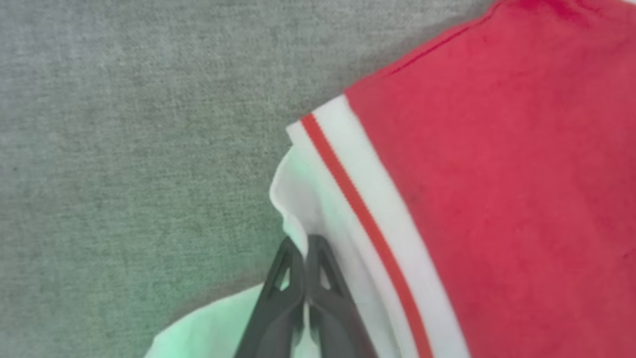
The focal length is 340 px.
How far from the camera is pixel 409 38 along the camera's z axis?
4.23 inches

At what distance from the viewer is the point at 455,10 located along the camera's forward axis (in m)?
0.107

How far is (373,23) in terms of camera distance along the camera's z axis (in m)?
0.107

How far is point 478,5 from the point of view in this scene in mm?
107

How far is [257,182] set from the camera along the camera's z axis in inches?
4.21

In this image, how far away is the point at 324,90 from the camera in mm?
107

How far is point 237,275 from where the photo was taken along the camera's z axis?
0.107m

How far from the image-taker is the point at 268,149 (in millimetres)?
107

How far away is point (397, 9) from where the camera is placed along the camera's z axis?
107mm
